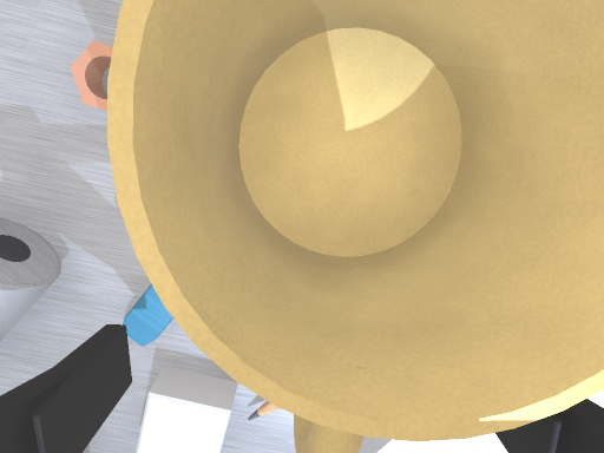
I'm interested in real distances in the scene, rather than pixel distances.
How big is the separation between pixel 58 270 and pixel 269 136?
0.089m

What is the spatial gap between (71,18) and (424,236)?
13.9 cm

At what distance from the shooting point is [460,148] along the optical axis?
124 mm

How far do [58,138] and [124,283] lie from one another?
57mm

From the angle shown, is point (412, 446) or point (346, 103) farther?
point (412, 446)

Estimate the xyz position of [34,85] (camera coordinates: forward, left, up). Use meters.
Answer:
(0.121, 0.091, 0.048)

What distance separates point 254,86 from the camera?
0.117 m

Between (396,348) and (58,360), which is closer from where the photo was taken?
(396,348)

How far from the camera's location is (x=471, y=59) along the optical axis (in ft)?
0.323

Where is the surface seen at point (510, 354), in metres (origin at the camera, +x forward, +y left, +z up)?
(0.062, -0.036, -0.022)

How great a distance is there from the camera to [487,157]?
0.107 metres

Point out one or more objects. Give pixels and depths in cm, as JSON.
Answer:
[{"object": "plug", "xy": [146, 319], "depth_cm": 13.3}, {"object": "mug", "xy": [372, 203], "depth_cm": 12.7}, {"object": "block", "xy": [185, 413], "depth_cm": 12.9}, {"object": "nut", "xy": [92, 73], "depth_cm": 11.4}]

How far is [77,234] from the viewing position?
132 mm

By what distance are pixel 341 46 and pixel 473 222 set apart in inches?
2.75

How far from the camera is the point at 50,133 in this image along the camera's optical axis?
124mm

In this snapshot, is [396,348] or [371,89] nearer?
[396,348]

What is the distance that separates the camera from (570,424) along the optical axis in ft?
0.241

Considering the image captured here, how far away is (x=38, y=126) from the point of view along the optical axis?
0.123 meters
